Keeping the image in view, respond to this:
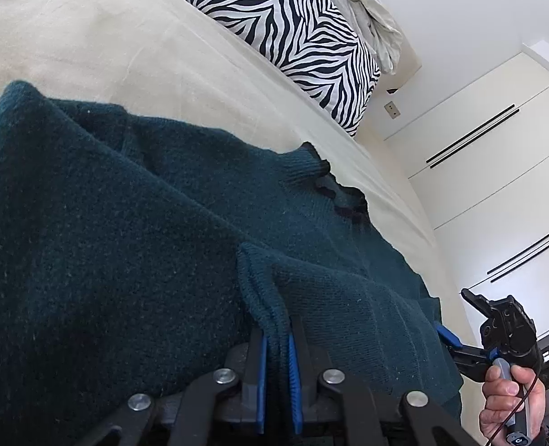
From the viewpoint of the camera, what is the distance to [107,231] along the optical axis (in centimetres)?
7.8

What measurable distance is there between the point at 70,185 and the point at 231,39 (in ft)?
1.390

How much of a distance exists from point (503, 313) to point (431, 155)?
1961 mm

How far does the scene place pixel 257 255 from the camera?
12.6 centimetres

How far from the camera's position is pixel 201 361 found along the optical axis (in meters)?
0.084

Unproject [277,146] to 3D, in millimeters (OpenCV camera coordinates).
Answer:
(3, -65, 228)

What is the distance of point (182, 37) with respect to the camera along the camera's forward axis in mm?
228

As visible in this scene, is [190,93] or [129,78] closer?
[129,78]

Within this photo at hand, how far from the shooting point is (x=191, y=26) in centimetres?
27.2

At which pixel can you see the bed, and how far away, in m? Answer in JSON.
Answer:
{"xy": [99, 42], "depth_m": 0.127}

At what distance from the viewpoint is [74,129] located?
0.258 ft

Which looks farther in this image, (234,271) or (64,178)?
(234,271)

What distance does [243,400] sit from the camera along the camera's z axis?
0.064 meters

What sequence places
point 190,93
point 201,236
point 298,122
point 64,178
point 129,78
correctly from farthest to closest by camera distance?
1. point 298,122
2. point 190,93
3. point 129,78
4. point 201,236
5. point 64,178

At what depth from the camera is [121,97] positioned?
0.121 m

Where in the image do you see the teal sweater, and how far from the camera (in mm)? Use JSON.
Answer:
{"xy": [90, 255], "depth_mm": 70}

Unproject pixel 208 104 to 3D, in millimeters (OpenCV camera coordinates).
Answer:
(-48, -88, 185)

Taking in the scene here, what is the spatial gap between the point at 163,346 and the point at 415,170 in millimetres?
2252

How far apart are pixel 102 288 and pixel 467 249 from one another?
1.974m
